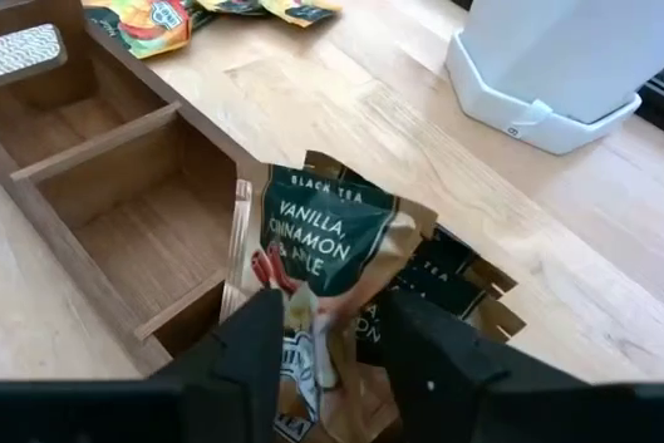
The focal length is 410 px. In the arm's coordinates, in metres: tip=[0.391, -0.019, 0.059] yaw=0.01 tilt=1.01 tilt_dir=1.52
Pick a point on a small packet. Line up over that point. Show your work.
Small packet: pixel (324, 232)
Going straight down, the gripper lands at: (332, 297)
Offset right in the image ≈ -0.004 m
Offset up in the image ≈ 0.011 m
Image right, in the arm's axes = (cos(yaw), sin(yaw)) = (cos(0.01), sin(0.01)) = (1.000, 0.010)
Image up, in the arm's axes = (-sin(yaw), cos(yaw)) = (-0.010, 1.000)
Move = offset right × image right + offset up × image up = -0.004 × (1.000, 0.010) + 0.011 × (-0.010, 1.000) = (-0.004, 0.011) m
New position = tip + move = (0.391, -0.019) + (-0.004, 0.011) = (0.387, -0.008) m
Distance to move = √((-0.004)² + 0.011²) = 0.012 m
Lined up already (within 0.02 m)? 0.012 < 0.02, so yes
